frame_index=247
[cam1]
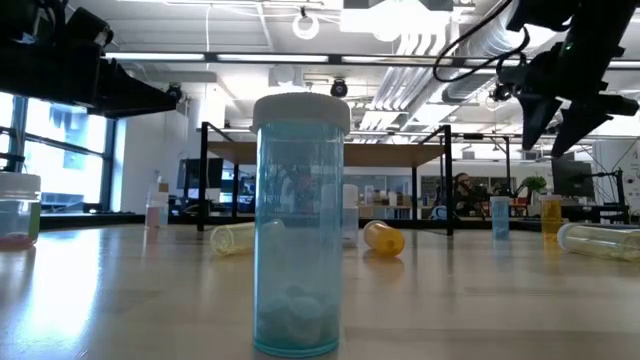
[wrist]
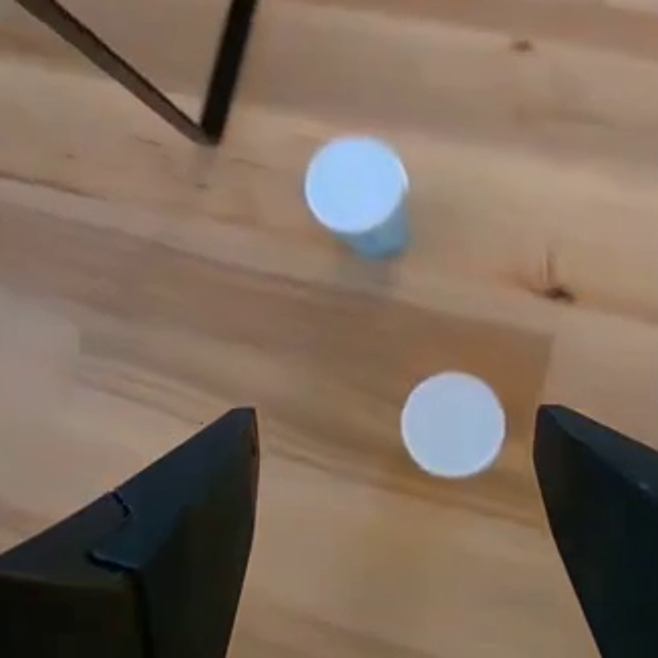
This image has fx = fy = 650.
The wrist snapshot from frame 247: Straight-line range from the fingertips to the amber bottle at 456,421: 59 mm.
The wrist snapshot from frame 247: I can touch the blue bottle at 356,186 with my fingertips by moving 8 mm left, 28 mm up and 78 mm forward.
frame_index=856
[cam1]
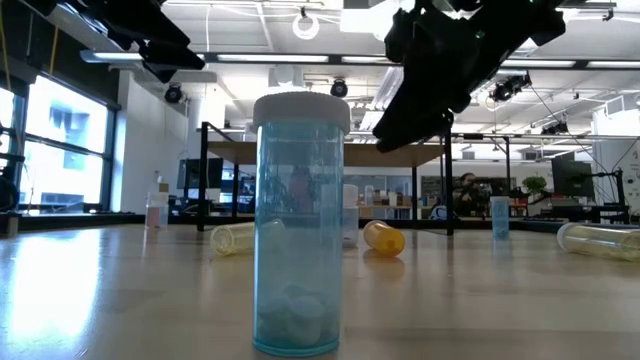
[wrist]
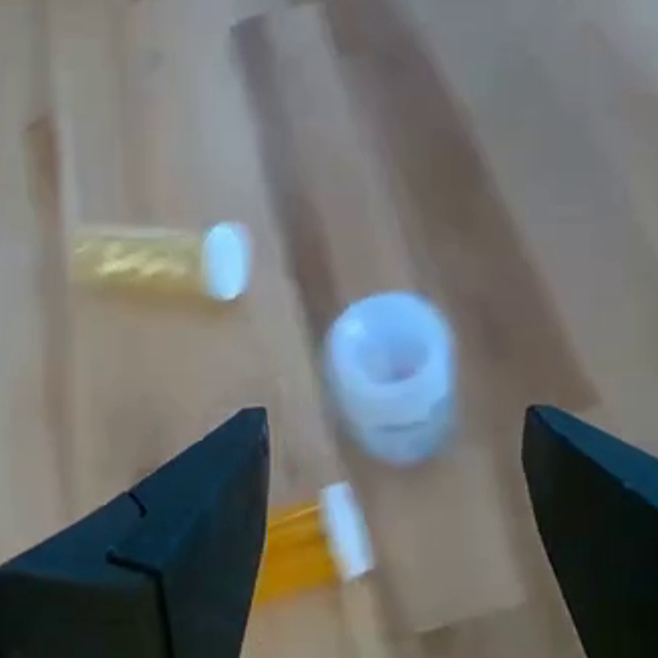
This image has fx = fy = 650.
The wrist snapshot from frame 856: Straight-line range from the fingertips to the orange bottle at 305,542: 108 mm.
